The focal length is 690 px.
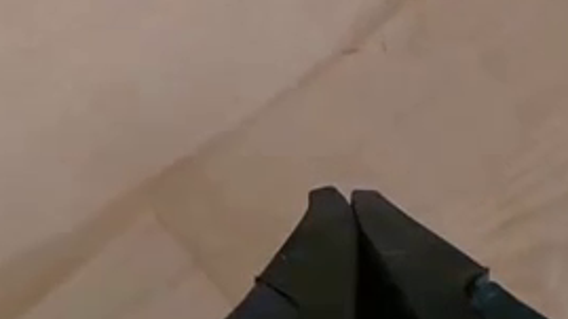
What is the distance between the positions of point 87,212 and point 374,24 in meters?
0.088

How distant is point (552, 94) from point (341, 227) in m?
0.126

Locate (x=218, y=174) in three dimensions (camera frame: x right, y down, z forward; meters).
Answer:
(-0.016, 0.003, 0.173)

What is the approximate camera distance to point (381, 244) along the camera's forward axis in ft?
0.278

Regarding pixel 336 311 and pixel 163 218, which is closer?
pixel 336 311

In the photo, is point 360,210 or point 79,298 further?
point 79,298

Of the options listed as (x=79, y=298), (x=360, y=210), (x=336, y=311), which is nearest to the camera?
(x=336, y=311)

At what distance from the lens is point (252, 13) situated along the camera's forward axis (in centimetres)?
17.5

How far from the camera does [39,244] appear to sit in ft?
0.540

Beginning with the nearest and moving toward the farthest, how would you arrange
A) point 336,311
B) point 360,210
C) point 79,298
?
point 336,311 < point 360,210 < point 79,298

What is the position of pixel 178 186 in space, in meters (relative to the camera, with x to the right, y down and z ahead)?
(-0.026, 0.007, 0.171)

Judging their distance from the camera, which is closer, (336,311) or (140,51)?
(336,311)

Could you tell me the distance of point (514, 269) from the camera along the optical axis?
189 mm

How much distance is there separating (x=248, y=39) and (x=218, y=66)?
0.42 inches

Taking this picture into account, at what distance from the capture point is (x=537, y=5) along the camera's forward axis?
0.192 metres

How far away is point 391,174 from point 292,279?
111mm

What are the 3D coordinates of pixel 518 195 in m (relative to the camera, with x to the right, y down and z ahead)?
(0.064, 0.010, 0.190)

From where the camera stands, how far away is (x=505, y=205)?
0.189 metres

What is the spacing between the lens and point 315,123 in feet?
0.585

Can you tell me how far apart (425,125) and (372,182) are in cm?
2.1

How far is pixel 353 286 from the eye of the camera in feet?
0.252

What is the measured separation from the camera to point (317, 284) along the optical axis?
0.074 m

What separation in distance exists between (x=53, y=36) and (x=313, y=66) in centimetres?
6.6
